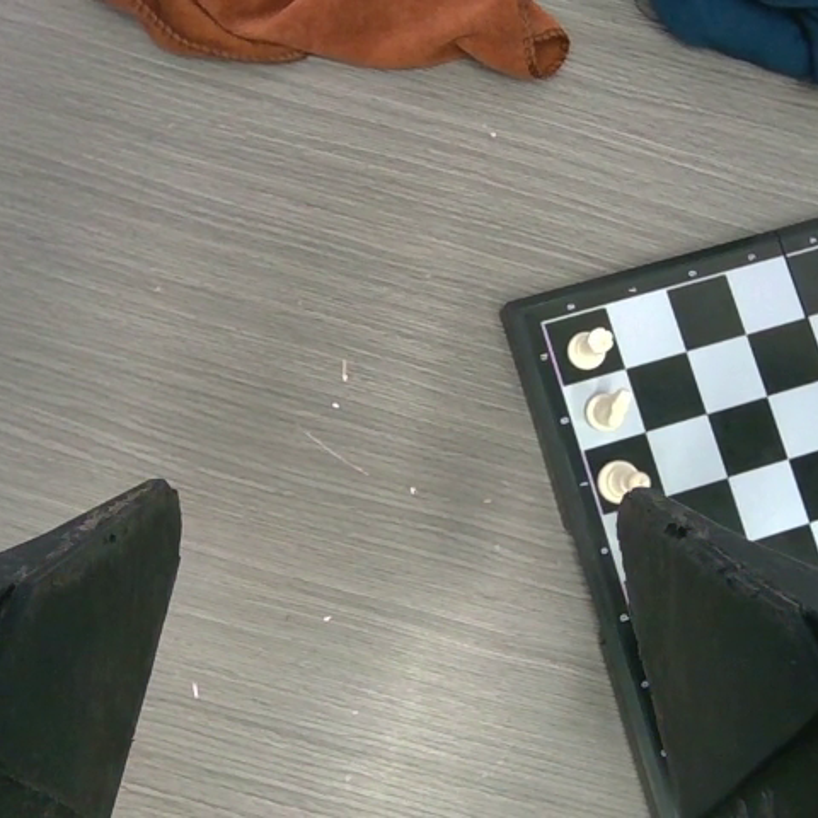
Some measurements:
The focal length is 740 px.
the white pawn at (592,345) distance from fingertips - 0.204 m
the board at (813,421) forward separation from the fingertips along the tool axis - 0.141 m
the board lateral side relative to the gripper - Right
